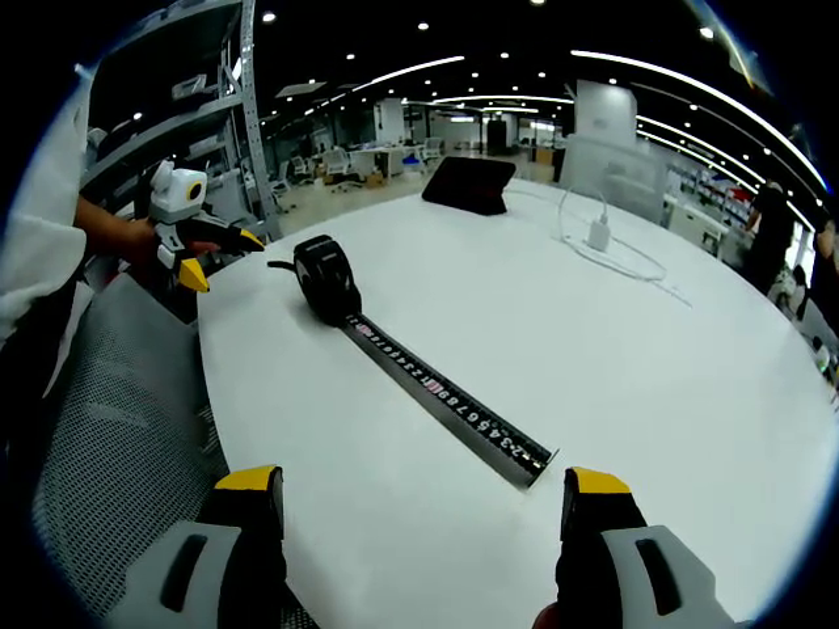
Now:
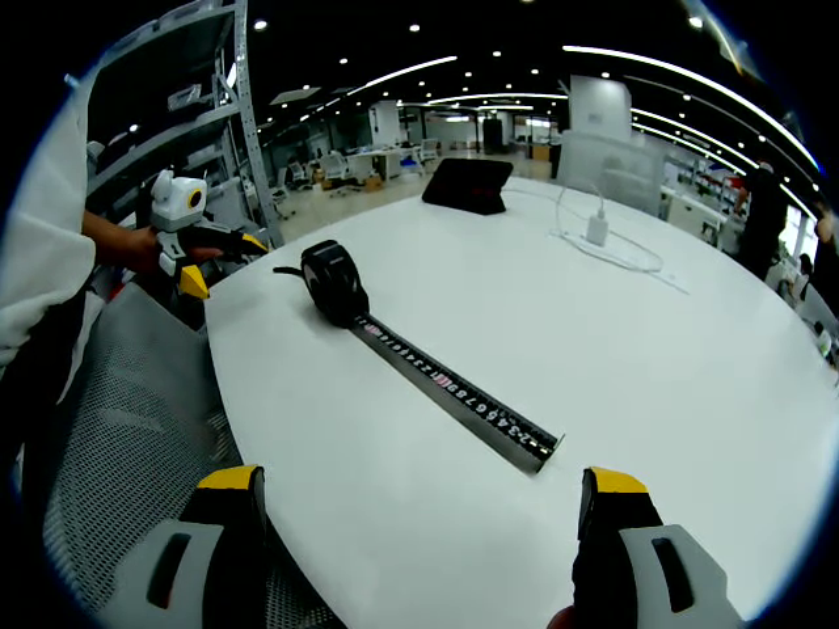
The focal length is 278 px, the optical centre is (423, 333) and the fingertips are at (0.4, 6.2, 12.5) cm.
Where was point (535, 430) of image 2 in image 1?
[529, 442]
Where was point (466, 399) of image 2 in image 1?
[457, 406]
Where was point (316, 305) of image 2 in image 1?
[308, 302]
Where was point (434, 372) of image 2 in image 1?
[425, 377]
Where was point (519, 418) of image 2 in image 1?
[512, 430]
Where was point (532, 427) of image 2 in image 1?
[526, 440]
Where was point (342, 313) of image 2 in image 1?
[333, 312]
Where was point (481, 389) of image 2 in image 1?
[474, 398]
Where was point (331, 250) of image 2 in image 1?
[324, 246]
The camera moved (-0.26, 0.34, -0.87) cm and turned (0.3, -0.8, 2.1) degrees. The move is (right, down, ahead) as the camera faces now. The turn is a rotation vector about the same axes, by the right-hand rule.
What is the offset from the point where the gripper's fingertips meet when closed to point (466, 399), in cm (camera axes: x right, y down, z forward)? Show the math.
Match in image 1: (457, 406)
Lens distortion: small
Without the rotation = (457, 406) rotated by (-0.3, 0.8, -2.1) degrees = (464, 406)
Parallax in y = 406 - 399 = 7 px, too small to triangulate
Depth by eye: about 19.8 cm
Right of the camera = (x - centre x) * depth / focal length = (466 - 423) * 19.8 / 278 = 3.1 cm
Down from the camera = (y - centre y) * depth / focal length = (399 - 333) * 19.8 / 278 = 4.7 cm
Offset = (right, down, depth) - fingertips = (3.1, 4.7, 19.8) - (0.4, 6.2, 12.5) = (2.7, -1.5, 7.3) cm
Would closing now pinch that exact spot? no
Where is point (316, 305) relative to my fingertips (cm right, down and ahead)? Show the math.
Match in image 1: (308, 302)
Lens distortion: small
Without the rotation = (308, 302) rotated by (-0.3, 0.8, -2.1) degrees = (312, 308)
Parallax in x = 312 - 316 = -4 px, too small to triangulate
Depth by eye: about 31.0 cm
Right of the camera: about -12.6 cm
Down from the camera: about -3.3 cm
Offset = (right, down, depth) - fingertips = (-12.6, -3.3, 31.0) - (0.4, 6.2, 12.5) = (-13.0, -9.5, 18.5) cm
Would closing now pinch that exact spot? no
